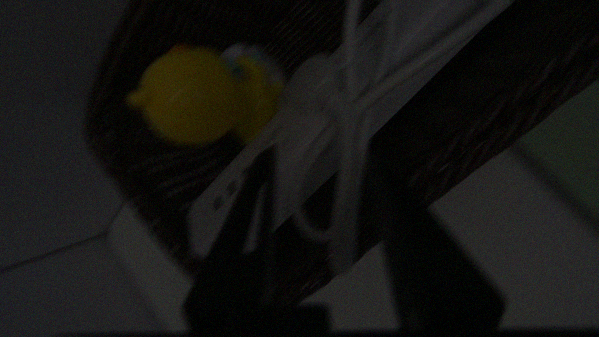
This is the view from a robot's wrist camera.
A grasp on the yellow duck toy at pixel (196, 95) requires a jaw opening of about 0.072 m.
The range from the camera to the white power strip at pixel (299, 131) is 0.167 m.
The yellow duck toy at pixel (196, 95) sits 0.157 m from the camera.
